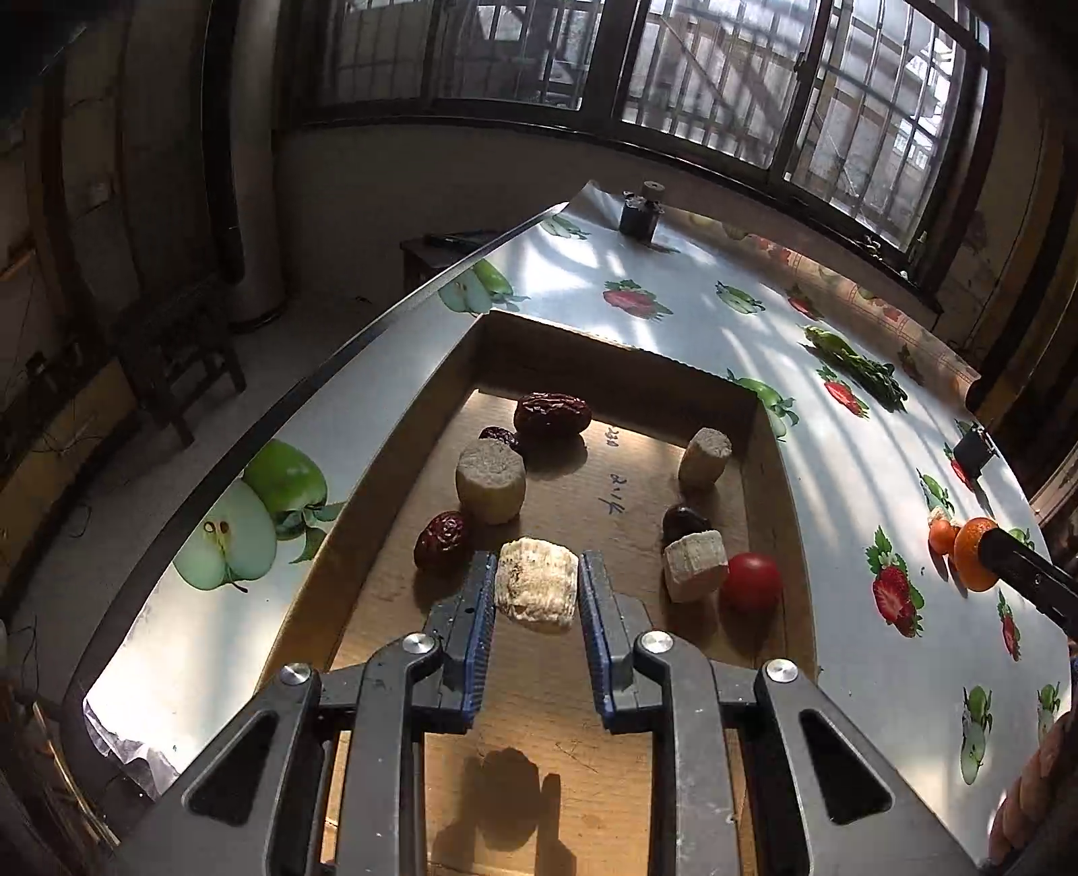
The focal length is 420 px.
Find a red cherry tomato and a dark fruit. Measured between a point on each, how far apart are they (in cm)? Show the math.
Red cherry tomato: pixel (754, 582), depth ≈ 17.3 cm
Dark fruit: pixel (443, 542), depth ≈ 16.8 cm
Offset across the image ≈ 14.6 cm
Depth offset = 17.3 - 16.8 = 0.5 cm
Distance = √(offset across the image² + depth offset²) = √(14.6² + 0.5²) = 14.6 cm
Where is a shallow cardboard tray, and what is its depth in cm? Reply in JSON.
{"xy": [537, 792], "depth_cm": 11.9}
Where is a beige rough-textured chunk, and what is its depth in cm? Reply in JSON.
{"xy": [537, 573], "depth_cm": 10.8}
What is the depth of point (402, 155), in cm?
113.4
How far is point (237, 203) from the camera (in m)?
1.032
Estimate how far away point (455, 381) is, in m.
0.242
